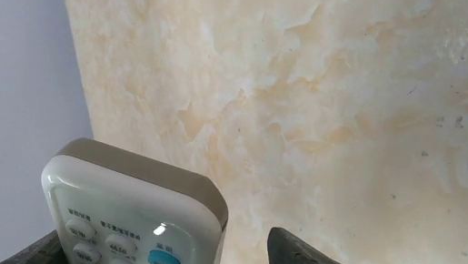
The gap between the jaw tips and the white remote control is about six centimetres.
